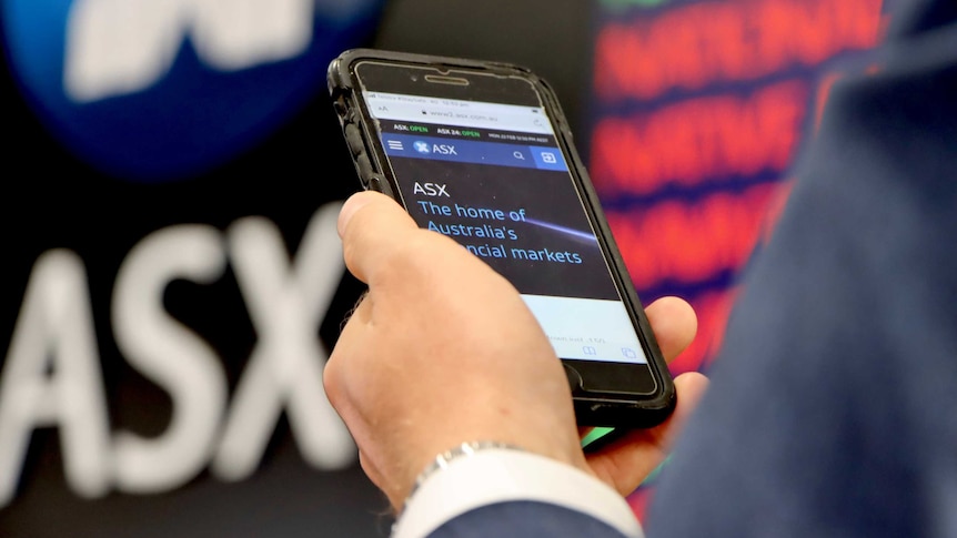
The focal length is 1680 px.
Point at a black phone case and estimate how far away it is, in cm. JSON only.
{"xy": [388, 185], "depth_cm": 50.3}
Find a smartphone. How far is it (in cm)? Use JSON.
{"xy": [509, 209], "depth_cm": 51.9}
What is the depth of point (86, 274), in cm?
68.5
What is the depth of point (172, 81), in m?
0.683
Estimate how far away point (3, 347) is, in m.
0.677
